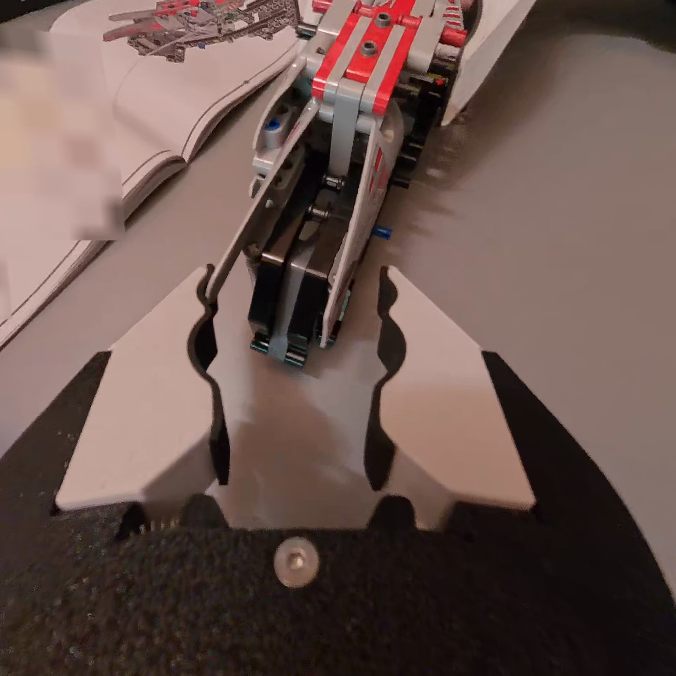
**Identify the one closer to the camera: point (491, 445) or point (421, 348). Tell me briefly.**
Point (491, 445) is nearer.

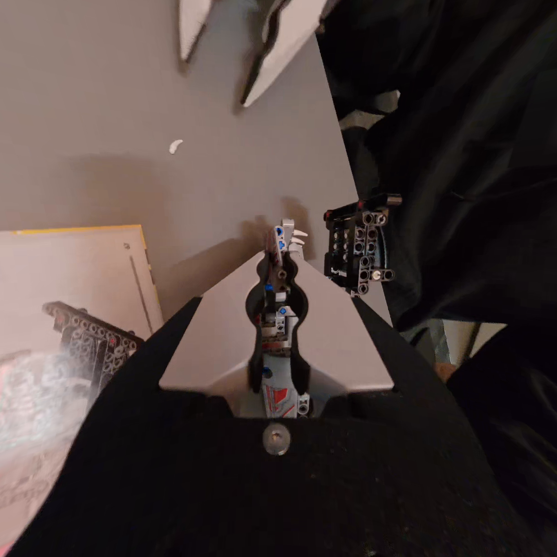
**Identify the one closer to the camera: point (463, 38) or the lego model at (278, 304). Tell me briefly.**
The lego model at (278, 304) is nearer.

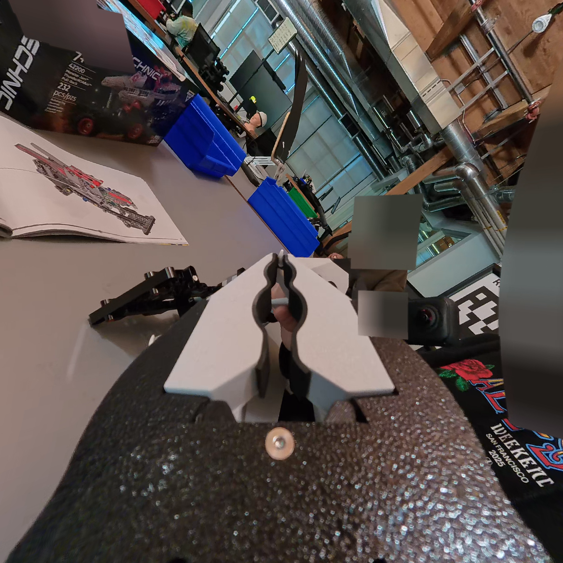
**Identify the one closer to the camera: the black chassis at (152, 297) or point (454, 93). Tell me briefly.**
The black chassis at (152, 297) is nearer.

